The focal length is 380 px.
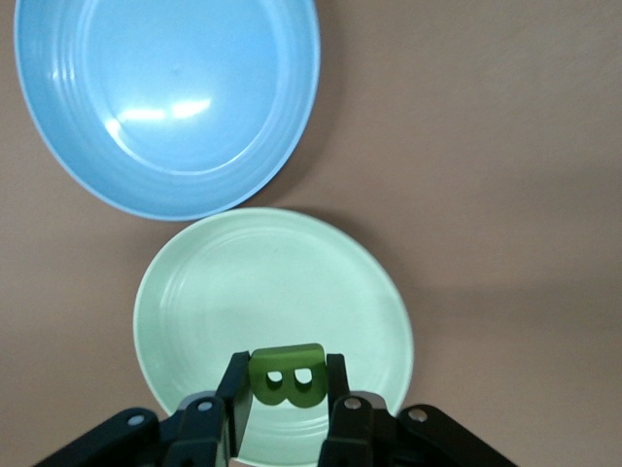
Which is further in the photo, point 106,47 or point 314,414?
point 314,414

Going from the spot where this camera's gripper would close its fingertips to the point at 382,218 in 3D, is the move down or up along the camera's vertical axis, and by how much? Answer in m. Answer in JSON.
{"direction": "up", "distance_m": 0.071}

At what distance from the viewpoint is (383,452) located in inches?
4.13

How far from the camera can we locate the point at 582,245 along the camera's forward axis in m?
0.24

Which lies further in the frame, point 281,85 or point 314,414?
point 314,414

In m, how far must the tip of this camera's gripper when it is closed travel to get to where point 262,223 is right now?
0.11

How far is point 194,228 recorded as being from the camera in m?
0.24

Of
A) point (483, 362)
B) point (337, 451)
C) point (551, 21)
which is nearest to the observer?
point (337, 451)

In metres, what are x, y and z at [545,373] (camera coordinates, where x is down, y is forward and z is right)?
(0.097, 0.262, 0.164)

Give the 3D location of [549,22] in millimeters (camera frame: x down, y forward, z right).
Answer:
(-124, 218, 139)

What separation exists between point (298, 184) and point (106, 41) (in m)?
0.16

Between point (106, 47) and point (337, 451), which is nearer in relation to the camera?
point (337, 451)

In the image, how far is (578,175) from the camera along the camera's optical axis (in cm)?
23.3

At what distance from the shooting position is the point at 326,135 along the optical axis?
250mm

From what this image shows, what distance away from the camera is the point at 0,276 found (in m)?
0.31

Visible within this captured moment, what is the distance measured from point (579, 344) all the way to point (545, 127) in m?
0.15

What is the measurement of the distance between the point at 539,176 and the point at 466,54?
8.9cm

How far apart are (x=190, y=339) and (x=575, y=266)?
277 mm

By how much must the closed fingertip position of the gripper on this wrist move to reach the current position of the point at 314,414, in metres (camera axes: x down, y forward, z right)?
(0.078, 0.124, 0.012)

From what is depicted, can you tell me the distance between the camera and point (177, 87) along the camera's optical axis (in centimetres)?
25.3

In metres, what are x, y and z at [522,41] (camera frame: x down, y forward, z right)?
(-0.116, 0.222, 0.125)

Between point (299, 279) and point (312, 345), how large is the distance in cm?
11.6

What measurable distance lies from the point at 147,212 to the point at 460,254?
0.21 m

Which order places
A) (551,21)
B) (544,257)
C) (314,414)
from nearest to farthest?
(551,21), (544,257), (314,414)

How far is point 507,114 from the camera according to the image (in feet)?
0.76

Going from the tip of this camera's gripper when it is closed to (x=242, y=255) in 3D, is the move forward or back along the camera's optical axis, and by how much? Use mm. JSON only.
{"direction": "forward", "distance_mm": 106}

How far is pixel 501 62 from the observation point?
0.23 meters
